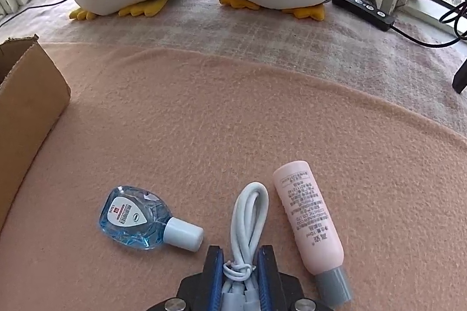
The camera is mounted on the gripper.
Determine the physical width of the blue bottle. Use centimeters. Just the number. 2.7
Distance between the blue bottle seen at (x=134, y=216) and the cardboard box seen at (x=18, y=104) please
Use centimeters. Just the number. 12.0
